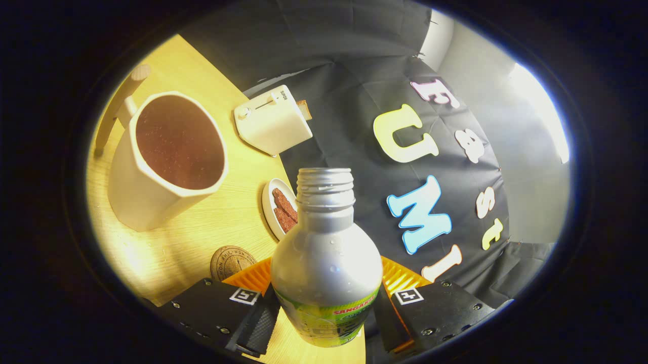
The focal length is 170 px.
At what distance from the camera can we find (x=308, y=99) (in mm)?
720

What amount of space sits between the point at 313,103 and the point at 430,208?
811 millimetres

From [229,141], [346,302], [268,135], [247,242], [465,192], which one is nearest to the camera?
[346,302]

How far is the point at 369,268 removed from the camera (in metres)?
0.075

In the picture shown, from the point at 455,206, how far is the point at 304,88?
1.069 m

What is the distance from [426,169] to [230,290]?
83.1cm

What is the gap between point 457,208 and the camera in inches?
26.37

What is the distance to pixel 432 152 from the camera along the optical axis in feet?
2.283

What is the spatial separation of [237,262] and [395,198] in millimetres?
651

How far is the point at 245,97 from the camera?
19.46 inches

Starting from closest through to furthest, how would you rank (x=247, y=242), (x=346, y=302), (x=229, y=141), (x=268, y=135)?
1. (x=346, y=302)
2. (x=247, y=242)
3. (x=229, y=141)
4. (x=268, y=135)

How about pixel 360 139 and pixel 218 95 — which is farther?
pixel 360 139

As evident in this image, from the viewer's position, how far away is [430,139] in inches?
27.63

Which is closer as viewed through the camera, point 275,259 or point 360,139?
point 275,259

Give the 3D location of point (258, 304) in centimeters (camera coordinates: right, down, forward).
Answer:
(-3.5, 6.8, 5.9)

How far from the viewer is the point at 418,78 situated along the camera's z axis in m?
0.748

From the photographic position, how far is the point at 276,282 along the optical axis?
7.5 cm

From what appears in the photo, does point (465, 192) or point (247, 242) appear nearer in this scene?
point (247, 242)

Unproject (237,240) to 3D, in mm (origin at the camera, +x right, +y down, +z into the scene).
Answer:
(-121, 81, 190)

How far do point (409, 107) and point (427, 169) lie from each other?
399 millimetres

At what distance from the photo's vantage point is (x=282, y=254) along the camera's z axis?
0.080 meters

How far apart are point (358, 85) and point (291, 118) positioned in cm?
65.7

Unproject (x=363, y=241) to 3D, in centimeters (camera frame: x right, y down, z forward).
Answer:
(1.9, 3.3, 8.3)
